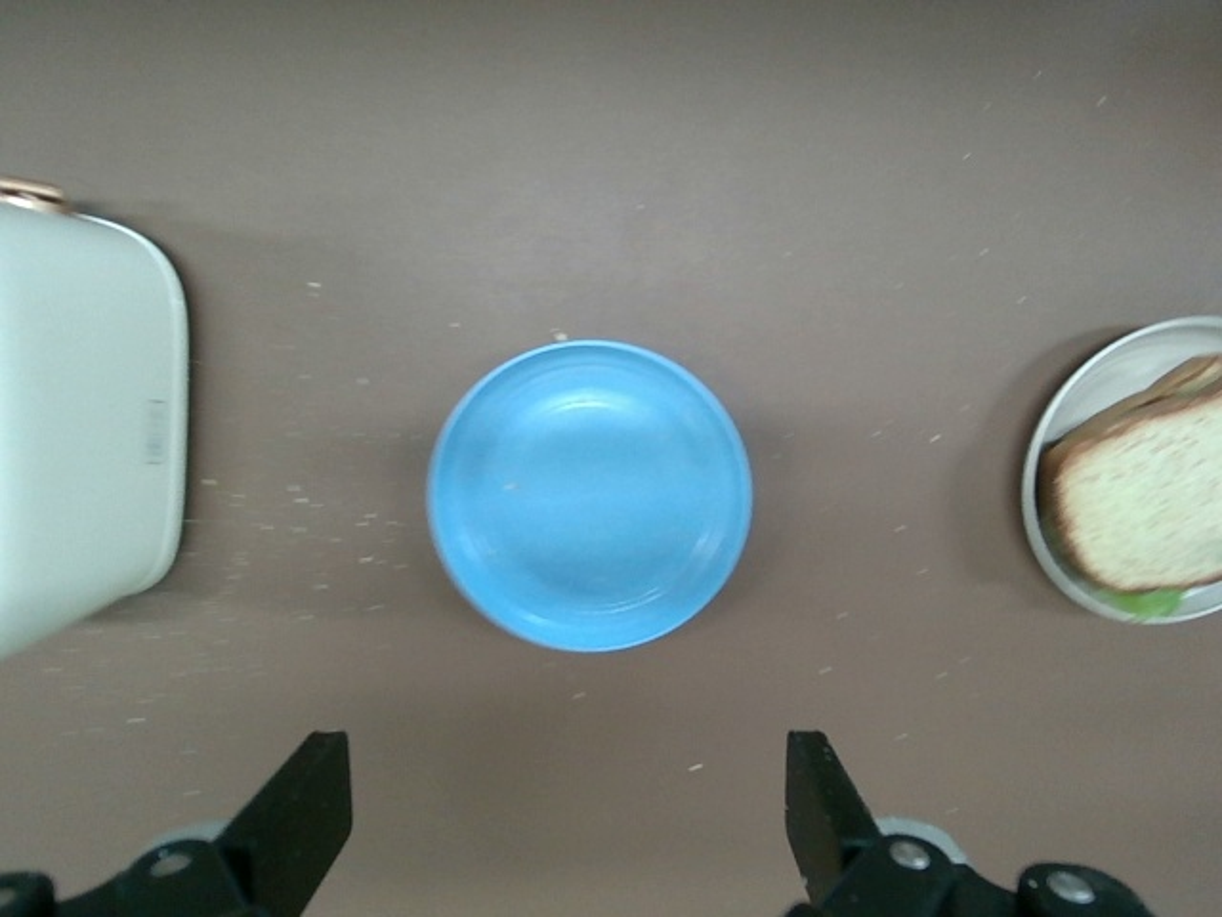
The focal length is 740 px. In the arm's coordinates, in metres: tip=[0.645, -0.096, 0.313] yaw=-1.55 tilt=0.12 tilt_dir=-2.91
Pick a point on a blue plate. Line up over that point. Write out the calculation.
Blue plate: at (592, 472)
Where the gripper would land: (588, 463)
Error right in the image ≈ 0.002 m
Error up in the image ≈ -0.006 m
Image right, in the arm's axes = (cos(yaw), sin(yaw)) = (cos(-1.55), sin(-1.55)) = (0.021, -1.000)
Image up, in the arm's axes = (-sin(yaw), cos(yaw)) = (1.000, 0.021)
Move = error right × image right + error up × image up = 0.002 × (0.021, -1.000) + (-0.006) × (1.000, 0.021) = (-0.006, -0.002) m
Target = tip + move = (0.645, -0.096) + (-0.006, -0.002) = (0.639, -0.098) m
Distance to move = √((-0.006)² + (-0.002)²) = 0.006 m
Already lined up (within 0.02 m)? 0.006 < 0.02, so yes
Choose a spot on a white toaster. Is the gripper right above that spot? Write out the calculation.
White toaster: at (90, 295)
Where the gripper would land: (588, 463)
Error right in the image ≈ -0.244 m
Error up in the image ≈ 0.108 m
Image right, in the arm's axes = (cos(yaw), sin(yaw)) = (cos(-1.55), sin(-1.55)) = (0.021, -1.000)
Image up, in the arm's axes = (-sin(yaw), cos(yaw)) = (1.000, 0.021)
Move = error right × image right + error up × image up = -0.244 × (0.021, -1.000) + 0.108 × (1.000, 0.021) = (0.103, 0.246) m
Target = tip + move = (0.645, -0.096) + (0.103, 0.246) = (0.748, 0.150) m
Distance to move = √(0.103² + 0.246²) = 0.267 m
Lined up (within 0.02 m)? 0.267 ≥ 0.02, so no
